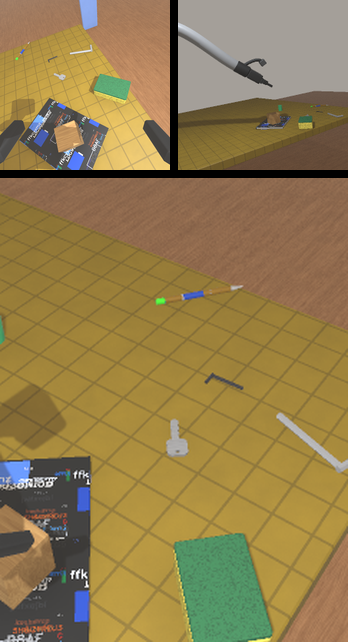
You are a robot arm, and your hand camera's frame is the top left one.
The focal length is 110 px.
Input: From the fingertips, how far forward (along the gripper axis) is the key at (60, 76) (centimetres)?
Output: 28 centimetres.
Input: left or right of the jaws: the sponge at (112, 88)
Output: Right.
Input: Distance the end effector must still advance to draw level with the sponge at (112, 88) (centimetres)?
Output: 19 centimetres.
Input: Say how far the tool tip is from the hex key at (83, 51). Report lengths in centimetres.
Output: 36 centimetres.
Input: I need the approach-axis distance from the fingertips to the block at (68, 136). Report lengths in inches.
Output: 4 inches.
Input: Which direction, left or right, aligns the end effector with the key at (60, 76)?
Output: Left.
